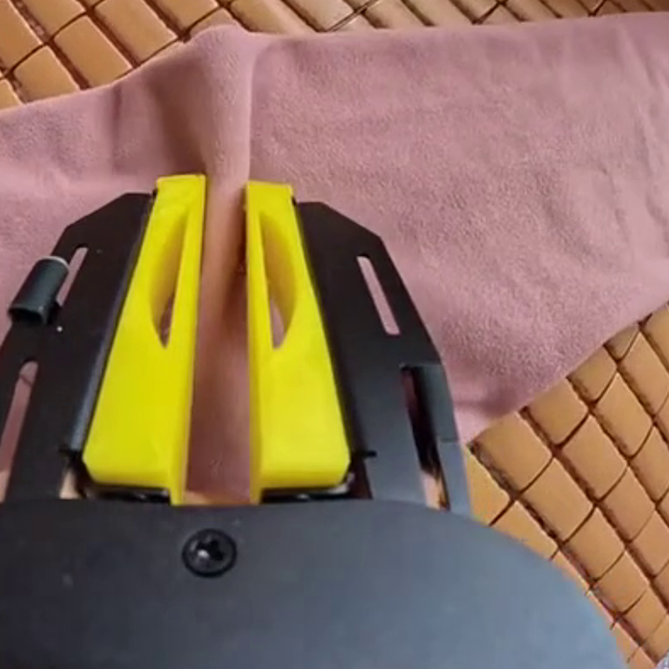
lens-to-pixel (387, 78) distance	179 millimetres
pixel (274, 67) vs pixel (67, 398) nearer	Pixel (67, 398)
direct distance pixel (274, 67)–pixel (411, 56)	61 millimetres
depth reading for pixel (411, 56)	181 millimetres
depth at pixel (357, 107)	176 millimetres
depth of pixel (318, 124)	172 millimetres
pixel (357, 107) ↔ pixel (318, 124) distance	19 millimetres
